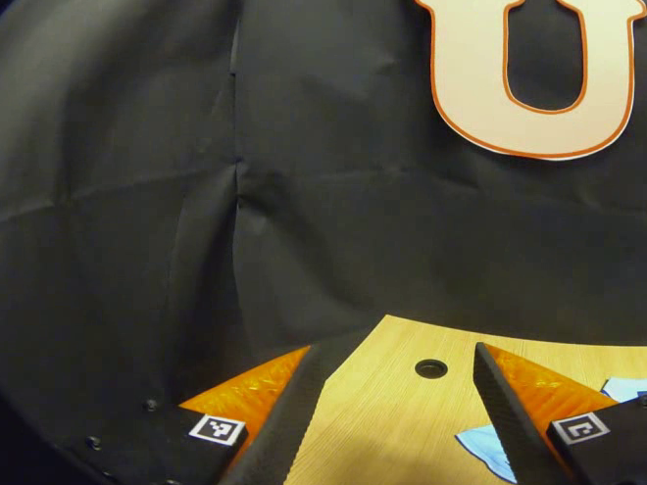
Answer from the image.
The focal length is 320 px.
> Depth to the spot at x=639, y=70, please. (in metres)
0.182 metres or so.
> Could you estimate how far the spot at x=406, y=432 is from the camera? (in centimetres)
That's 34.8 centimetres.
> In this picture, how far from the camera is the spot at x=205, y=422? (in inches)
About 3.2 inches.
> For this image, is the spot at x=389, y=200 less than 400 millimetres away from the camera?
No
